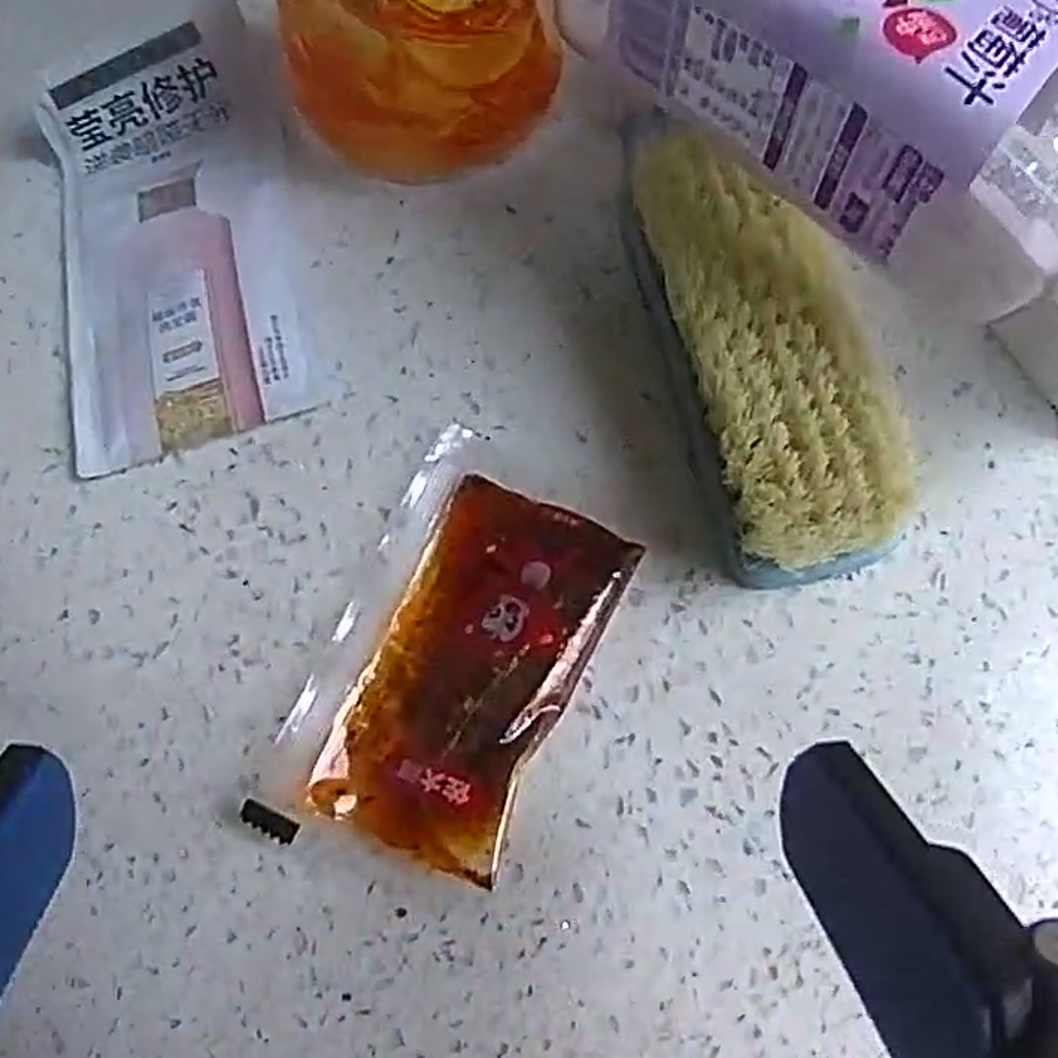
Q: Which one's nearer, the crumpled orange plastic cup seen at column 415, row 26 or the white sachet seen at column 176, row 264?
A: crumpled orange plastic cup
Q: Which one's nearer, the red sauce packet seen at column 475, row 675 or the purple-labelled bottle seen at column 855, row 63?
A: purple-labelled bottle
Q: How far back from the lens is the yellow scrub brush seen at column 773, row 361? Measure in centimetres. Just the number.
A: 14.7
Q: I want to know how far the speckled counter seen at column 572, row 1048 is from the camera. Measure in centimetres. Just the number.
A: 13.2
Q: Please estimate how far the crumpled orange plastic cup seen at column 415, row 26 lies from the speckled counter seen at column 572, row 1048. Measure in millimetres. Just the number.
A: 187
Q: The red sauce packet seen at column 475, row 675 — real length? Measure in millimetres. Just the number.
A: 68
